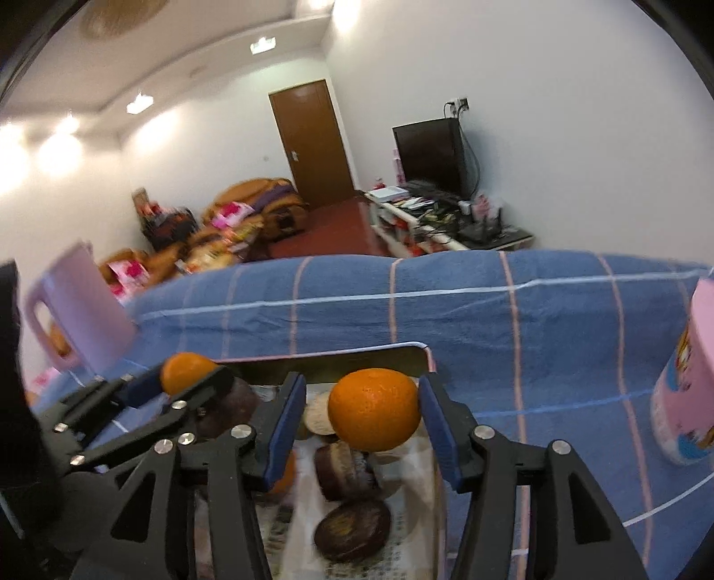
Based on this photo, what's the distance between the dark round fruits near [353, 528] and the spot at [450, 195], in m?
Just about 1.563 metres.
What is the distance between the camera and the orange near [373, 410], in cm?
It's 9.5 centimetres away.
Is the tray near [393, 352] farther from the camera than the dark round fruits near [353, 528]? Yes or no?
yes
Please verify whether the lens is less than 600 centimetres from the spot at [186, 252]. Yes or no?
yes
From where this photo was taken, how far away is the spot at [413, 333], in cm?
I'd estimate 19.7 centimetres.
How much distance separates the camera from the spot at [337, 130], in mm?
About 3638 millimetres.
